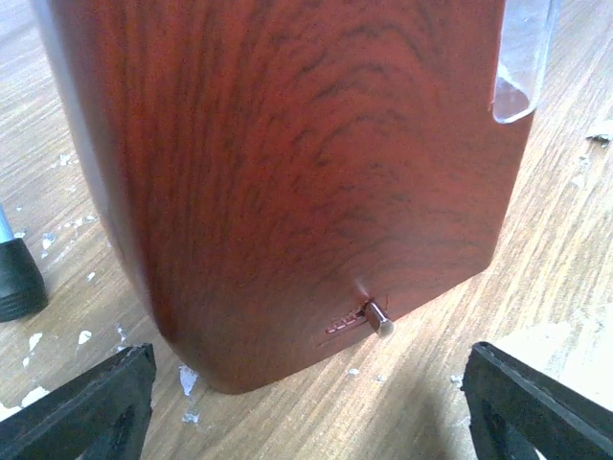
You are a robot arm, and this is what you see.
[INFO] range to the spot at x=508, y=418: 0.07 meters
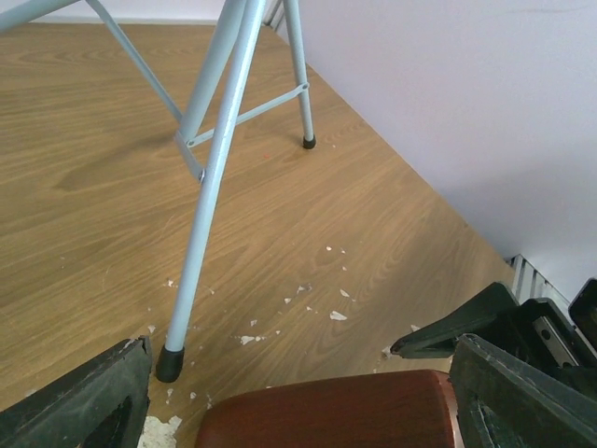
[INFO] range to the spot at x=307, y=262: 0.43 meters
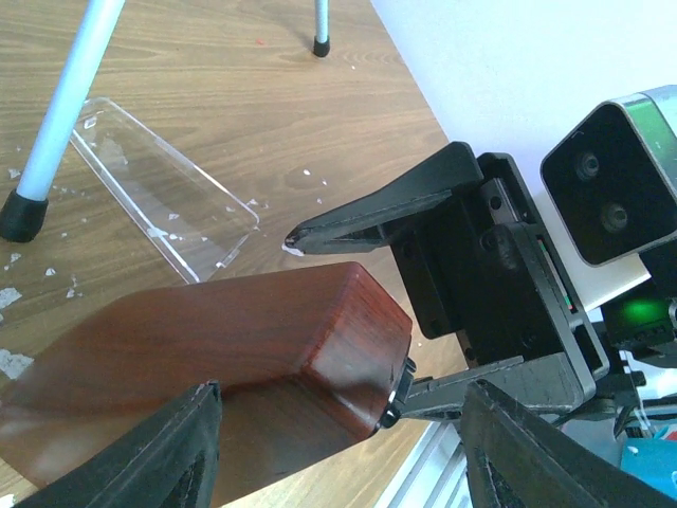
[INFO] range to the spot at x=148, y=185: 0.29 meters
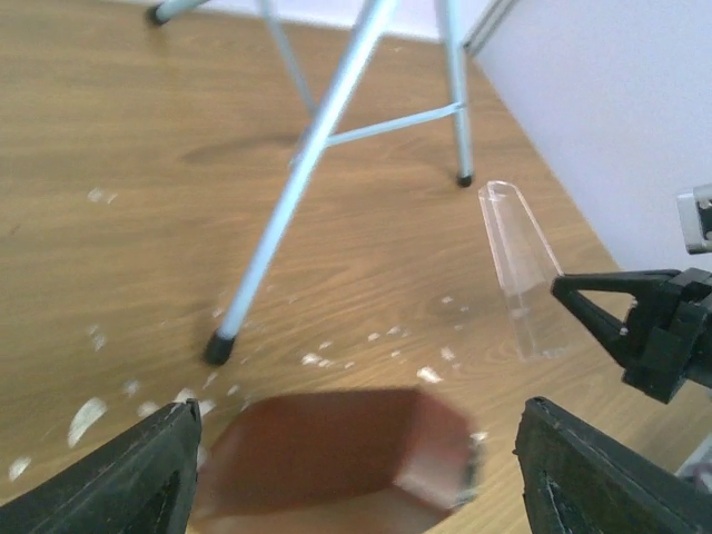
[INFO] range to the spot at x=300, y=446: 0.20 meters
